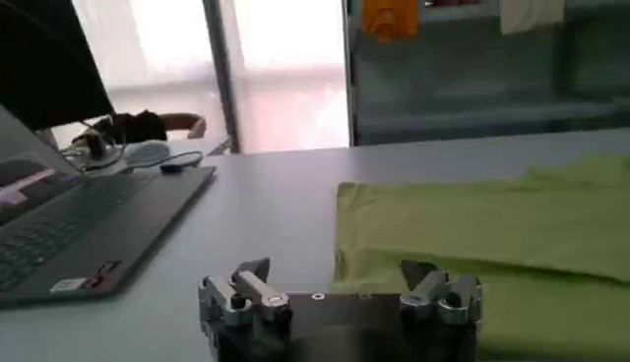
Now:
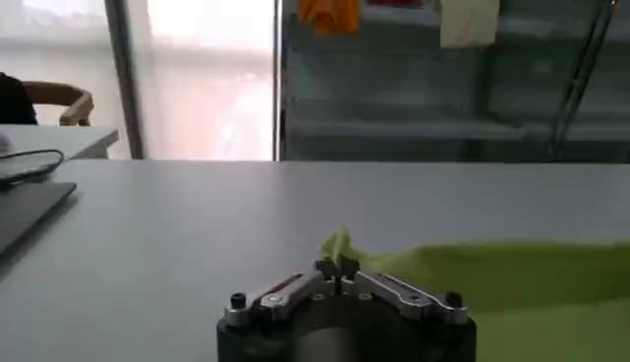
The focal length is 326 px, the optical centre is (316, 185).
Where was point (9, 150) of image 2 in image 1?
[169, 155]
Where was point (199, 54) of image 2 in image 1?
[283, 75]
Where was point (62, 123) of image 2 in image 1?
[189, 138]
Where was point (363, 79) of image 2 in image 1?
[431, 76]
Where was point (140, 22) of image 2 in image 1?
[236, 56]
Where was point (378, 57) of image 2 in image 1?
[444, 54]
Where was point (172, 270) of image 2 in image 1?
[278, 204]
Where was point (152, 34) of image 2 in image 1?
[246, 66]
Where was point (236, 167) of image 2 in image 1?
[316, 153]
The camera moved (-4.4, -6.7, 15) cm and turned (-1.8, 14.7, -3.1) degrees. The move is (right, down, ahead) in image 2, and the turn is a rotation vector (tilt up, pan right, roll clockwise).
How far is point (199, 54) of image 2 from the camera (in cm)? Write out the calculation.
Same point in image 1: (283, 75)
Lens distortion: small
With the camera's turn undone = (283, 75) rotated by (1.8, -14.7, 3.1) degrees = (200, 52)
Parallax in y = 52 - 54 = -2 px, too small to triangulate
Estimated depth ≈ 149.6 cm
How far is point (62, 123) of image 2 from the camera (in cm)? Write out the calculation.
Same point in image 1: (189, 138)
Lens distortion: small
With the camera's turn undone = (189, 138) rotated by (1.8, -14.7, 3.1) degrees = (82, 109)
Parallax in x = 82 - 62 = 20 px
Pixels from centre = 82 - 316 = -234 px
Depth = (focal length · move right - pixels from centre · move ahead) / parallax = (326 · (-4.4) - (-234) · 15) / 20 = (-1434.4 - (-3510)) / 20 = 2075.6 / 20 = 103.8 cm
